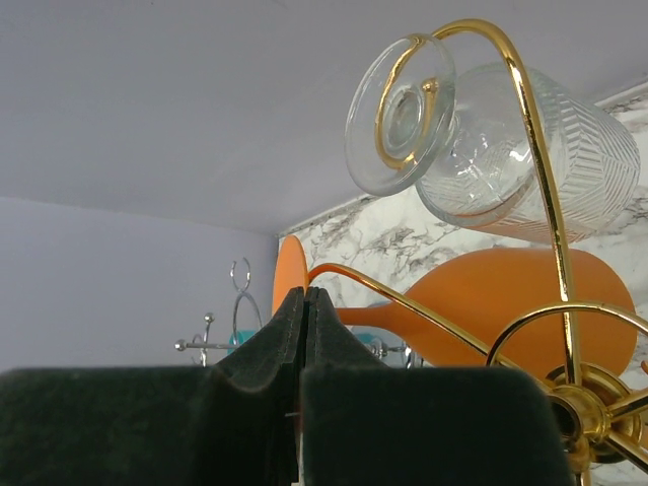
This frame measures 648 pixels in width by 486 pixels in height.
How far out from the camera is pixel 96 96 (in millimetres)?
442

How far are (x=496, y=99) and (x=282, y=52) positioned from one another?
10.96 inches

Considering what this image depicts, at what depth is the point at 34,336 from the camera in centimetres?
71.4

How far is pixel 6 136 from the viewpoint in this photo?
521 millimetres

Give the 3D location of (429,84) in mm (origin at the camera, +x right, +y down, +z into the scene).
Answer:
(34, -52, 129)

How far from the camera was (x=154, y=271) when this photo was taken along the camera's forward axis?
0.848 metres

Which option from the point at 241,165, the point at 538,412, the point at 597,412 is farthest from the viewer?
the point at 241,165

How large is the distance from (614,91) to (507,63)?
382 mm

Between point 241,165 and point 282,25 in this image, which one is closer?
point 282,25

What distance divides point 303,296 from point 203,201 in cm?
68.7

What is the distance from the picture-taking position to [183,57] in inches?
14.91

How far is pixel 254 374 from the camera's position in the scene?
0.238ft

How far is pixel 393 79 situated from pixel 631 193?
11.5 cm

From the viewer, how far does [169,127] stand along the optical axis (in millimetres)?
506

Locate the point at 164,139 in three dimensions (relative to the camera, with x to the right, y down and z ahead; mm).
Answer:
(-216, -140, 539)

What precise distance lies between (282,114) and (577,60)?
1.007ft

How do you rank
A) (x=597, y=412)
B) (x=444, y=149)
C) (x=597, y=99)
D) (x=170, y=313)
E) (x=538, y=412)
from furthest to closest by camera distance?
(x=170, y=313), (x=597, y=99), (x=444, y=149), (x=597, y=412), (x=538, y=412)

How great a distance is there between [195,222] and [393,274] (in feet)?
1.658

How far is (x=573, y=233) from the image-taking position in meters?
0.174

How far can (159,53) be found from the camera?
14.73 inches

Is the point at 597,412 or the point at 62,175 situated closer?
the point at 597,412

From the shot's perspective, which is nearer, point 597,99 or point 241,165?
point 597,99

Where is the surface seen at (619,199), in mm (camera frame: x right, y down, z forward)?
(126, -19, 166)
